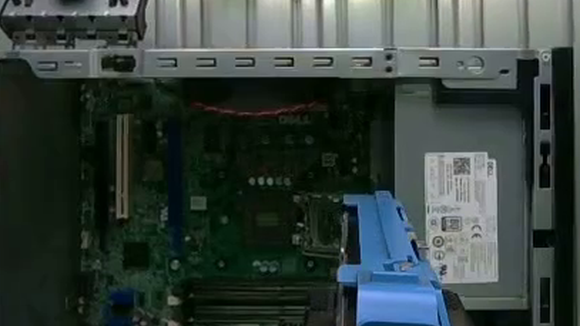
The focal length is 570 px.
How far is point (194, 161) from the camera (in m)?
0.473
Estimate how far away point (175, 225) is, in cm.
47.0
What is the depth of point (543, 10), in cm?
49.7
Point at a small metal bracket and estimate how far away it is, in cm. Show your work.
Pixel: (63, 10)
Edge pixels: (0, 12), (144, 12)
Apparent span = 144 - 0 = 144 px
Physical span ≈ 9.1 cm
Depth = focal length × physical span / apparent span = 570 × 9.1 / 144 = 36.0 cm
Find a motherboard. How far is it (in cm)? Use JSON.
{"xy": [215, 184], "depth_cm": 47.3}
